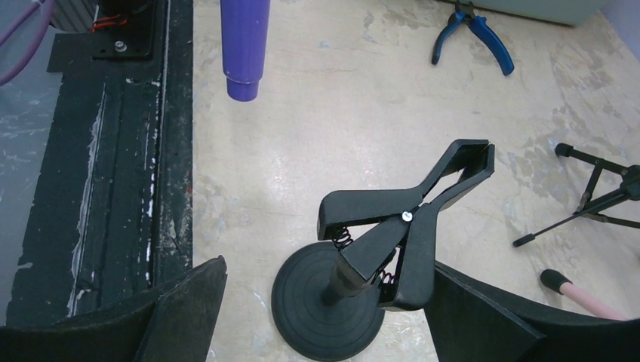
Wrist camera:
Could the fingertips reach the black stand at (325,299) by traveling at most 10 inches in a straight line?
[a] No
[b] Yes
b
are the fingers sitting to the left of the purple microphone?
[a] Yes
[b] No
b
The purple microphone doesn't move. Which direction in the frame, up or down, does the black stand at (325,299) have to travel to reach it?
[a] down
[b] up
b
